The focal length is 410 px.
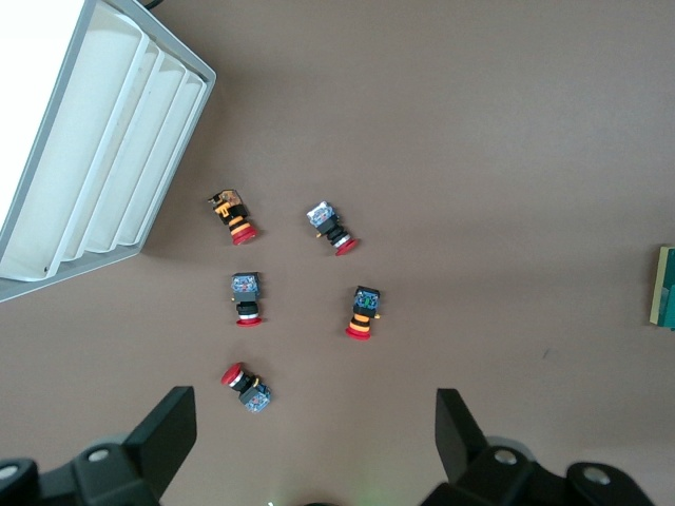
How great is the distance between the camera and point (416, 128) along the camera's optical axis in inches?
23.06

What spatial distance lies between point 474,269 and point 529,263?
8.6 centimetres

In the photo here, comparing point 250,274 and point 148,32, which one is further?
point 250,274

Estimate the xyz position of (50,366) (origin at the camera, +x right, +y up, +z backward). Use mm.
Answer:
(-463, -173, -645)

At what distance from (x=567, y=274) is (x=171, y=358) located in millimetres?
633

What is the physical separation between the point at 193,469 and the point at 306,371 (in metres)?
0.261

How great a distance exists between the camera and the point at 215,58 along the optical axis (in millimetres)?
567

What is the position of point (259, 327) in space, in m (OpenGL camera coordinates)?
(-0.126, -0.109, -0.637)

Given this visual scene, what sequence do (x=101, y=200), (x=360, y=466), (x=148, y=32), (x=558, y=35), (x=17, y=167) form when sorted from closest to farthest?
1. (x=17, y=167)
2. (x=148, y=32)
3. (x=101, y=200)
4. (x=558, y=35)
5. (x=360, y=466)

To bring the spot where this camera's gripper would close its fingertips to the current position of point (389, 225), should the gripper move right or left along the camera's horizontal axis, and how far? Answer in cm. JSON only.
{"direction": "right", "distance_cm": 8.3}

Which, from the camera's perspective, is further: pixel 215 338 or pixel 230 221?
pixel 215 338

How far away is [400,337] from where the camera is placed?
0.642 m

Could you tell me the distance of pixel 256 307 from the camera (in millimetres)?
611

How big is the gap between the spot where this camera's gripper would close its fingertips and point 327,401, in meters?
0.524

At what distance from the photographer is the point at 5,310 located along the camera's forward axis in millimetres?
628

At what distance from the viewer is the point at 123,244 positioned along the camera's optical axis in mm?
571

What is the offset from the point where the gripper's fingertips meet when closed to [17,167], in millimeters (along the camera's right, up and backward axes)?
(-243, 133, -154)

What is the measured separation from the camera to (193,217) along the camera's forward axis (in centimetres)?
60.6

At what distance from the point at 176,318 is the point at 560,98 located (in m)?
0.657

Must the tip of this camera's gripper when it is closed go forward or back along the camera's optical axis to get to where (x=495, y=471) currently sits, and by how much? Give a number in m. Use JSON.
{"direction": "back", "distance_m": 0.065}

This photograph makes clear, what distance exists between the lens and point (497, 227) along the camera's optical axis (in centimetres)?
61.2

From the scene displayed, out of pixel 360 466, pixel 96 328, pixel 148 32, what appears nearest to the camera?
pixel 148 32

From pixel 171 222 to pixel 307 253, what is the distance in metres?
0.207

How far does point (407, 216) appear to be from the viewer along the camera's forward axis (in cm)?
60.8

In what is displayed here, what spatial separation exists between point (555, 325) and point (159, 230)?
2.057 feet

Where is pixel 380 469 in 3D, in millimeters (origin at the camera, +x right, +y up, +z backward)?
(66, -357, -683)

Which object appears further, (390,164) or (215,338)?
(215,338)
